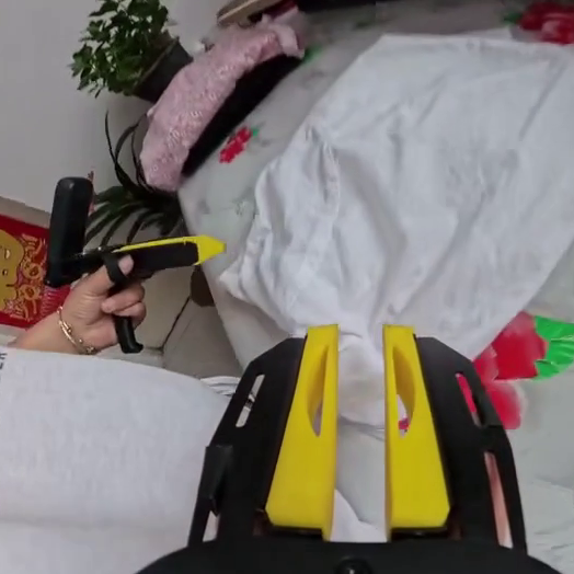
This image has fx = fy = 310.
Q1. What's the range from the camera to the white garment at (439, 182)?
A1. I'd estimate 8.2 in.

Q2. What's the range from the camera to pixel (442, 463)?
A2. I'd estimate 2.2 in.

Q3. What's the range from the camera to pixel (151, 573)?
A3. I'd estimate 1.5 in.

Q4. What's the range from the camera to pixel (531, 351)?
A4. I'd estimate 5.6 in.

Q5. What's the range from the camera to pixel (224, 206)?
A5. I'd estimate 17.0 in.

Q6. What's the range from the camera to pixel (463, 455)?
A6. I'd estimate 2.2 in.

